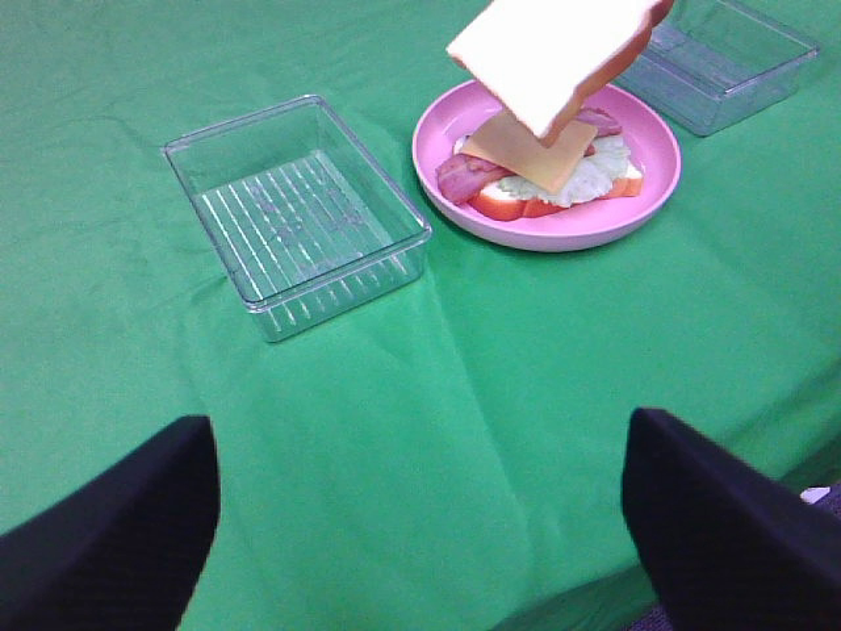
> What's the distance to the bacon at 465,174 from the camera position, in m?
0.508
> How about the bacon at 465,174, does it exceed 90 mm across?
No.
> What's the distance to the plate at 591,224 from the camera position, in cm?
49.8
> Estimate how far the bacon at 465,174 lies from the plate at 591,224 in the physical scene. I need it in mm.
105
